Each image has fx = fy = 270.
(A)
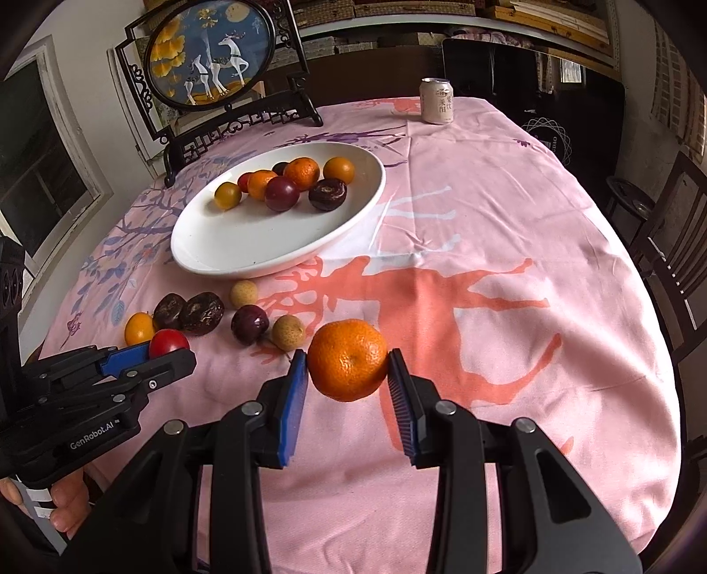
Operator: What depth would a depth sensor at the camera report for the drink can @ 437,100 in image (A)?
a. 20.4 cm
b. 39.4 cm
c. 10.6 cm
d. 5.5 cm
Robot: b. 39.4 cm
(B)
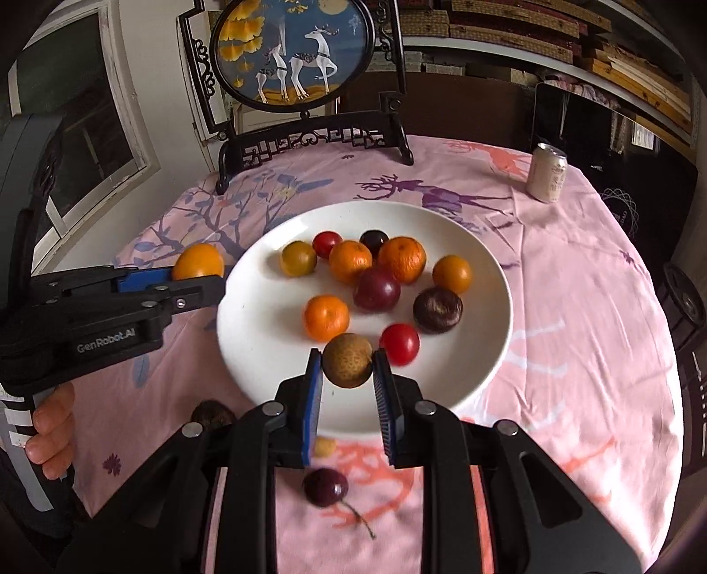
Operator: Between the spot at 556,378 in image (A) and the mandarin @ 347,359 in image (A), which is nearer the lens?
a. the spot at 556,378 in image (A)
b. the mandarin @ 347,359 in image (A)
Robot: b. the mandarin @ 347,359 in image (A)
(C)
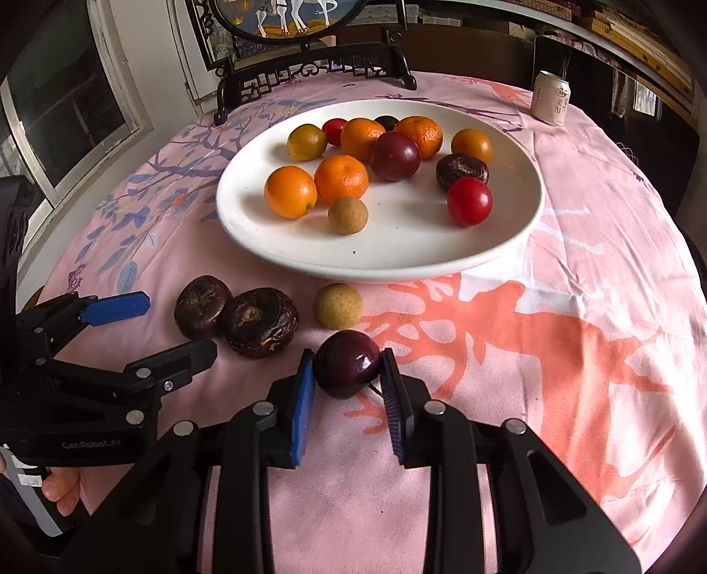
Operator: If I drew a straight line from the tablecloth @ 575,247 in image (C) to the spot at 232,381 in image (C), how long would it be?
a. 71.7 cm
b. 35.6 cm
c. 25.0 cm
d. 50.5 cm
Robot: c. 25.0 cm
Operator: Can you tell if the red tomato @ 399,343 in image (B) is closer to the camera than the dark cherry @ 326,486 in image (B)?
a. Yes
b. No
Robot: b. No
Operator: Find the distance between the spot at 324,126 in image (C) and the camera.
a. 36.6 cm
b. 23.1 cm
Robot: b. 23.1 cm
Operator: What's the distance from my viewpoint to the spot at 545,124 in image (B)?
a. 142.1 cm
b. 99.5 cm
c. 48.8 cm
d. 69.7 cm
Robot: d. 69.7 cm
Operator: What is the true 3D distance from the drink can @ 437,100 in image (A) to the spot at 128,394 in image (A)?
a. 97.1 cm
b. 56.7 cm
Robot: b. 56.7 cm
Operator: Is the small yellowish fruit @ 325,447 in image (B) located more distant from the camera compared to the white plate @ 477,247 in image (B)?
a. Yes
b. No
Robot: b. No
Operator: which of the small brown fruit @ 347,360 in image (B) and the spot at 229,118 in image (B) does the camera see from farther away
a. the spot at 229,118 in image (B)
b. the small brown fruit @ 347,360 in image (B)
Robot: a. the spot at 229,118 in image (B)
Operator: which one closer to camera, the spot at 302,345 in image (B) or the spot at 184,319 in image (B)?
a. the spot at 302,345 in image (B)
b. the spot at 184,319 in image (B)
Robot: a. the spot at 302,345 in image (B)
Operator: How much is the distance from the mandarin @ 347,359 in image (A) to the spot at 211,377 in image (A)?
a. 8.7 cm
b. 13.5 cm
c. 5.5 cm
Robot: b. 13.5 cm
